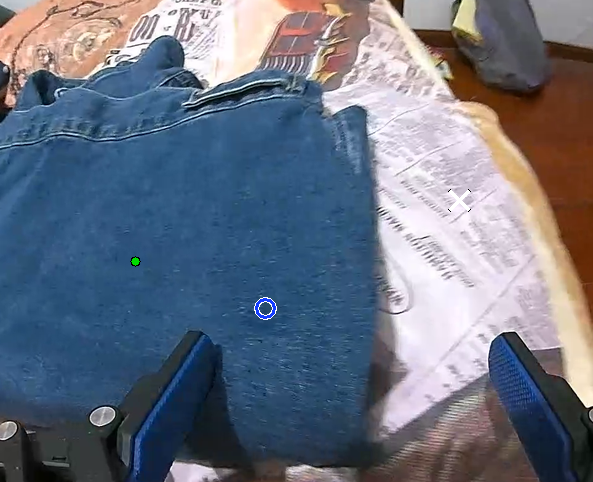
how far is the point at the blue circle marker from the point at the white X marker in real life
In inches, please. 5.4 in
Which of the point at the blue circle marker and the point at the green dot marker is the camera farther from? the point at the green dot marker
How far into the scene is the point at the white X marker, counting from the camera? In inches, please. 8.3 in
